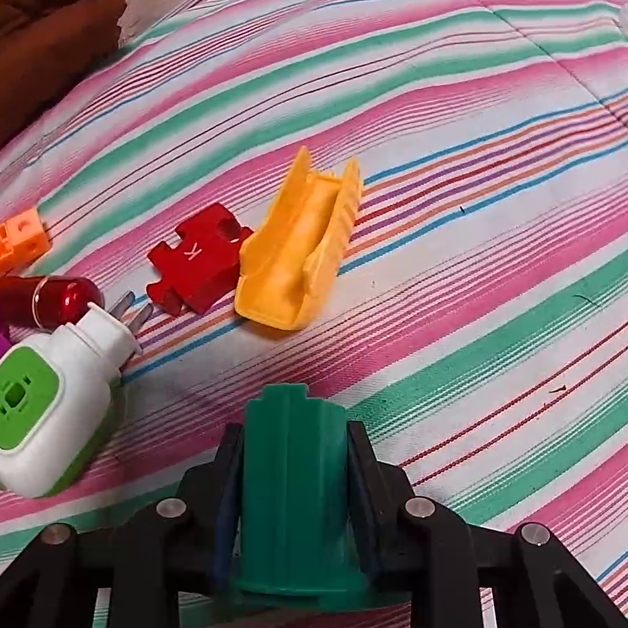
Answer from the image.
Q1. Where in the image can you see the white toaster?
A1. not in the image

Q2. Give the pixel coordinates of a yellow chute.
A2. (x=296, y=249)

